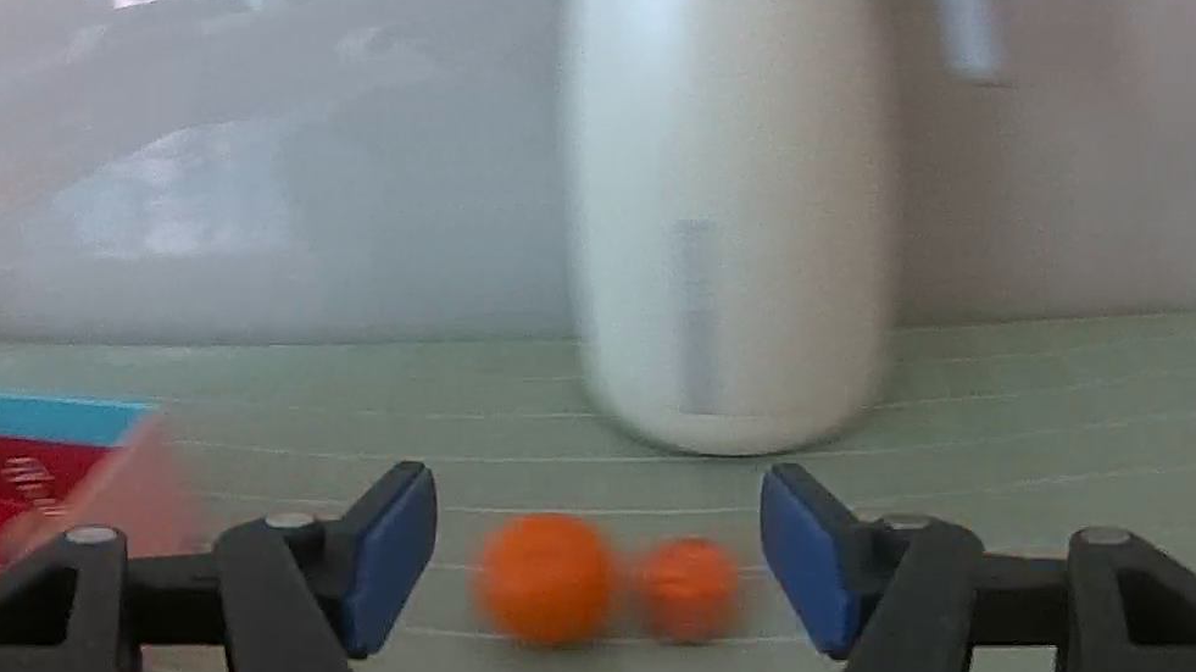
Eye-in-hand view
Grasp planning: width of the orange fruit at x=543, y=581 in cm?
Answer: 4.1
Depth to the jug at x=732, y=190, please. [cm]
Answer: 31.3
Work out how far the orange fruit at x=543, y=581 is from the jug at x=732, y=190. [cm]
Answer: 14.6
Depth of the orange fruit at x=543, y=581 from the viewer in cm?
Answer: 24.9
